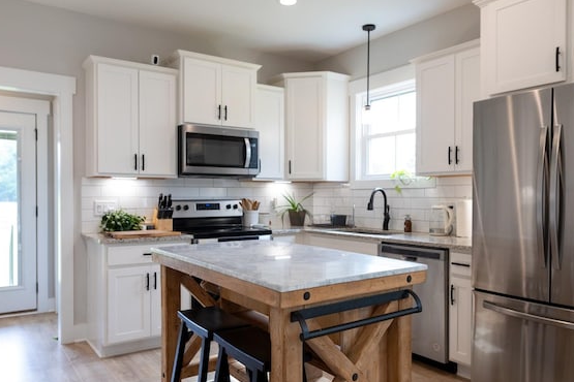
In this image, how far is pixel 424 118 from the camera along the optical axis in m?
3.67

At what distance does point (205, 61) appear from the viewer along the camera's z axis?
4.07m

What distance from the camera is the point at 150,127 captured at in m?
3.88

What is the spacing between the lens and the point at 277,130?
15.4 feet

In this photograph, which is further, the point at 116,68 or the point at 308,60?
the point at 308,60

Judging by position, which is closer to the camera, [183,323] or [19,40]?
[183,323]

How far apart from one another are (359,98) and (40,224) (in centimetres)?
359

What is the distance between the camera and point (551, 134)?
234 centimetres

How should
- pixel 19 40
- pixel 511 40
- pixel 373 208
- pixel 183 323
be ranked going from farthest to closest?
pixel 373 208, pixel 19 40, pixel 511 40, pixel 183 323

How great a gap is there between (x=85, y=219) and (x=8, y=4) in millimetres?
1798

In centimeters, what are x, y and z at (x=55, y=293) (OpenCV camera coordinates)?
(-248, 110, 480)

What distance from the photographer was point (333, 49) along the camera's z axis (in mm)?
4845

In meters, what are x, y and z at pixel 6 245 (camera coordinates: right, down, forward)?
(-2.86, 0.55, 4.58)

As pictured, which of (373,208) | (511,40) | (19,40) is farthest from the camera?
(373,208)

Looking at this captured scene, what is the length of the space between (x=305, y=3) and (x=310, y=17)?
0.28 m

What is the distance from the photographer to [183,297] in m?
3.84

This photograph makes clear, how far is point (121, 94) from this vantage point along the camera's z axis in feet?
12.3

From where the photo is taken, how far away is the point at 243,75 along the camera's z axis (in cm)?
430

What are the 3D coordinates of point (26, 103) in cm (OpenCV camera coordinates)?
(-262, -88, 456)

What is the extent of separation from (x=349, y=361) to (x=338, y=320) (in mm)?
174

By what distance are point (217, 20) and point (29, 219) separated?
2815 millimetres

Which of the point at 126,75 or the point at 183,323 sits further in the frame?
the point at 126,75

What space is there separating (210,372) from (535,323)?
6.37 feet
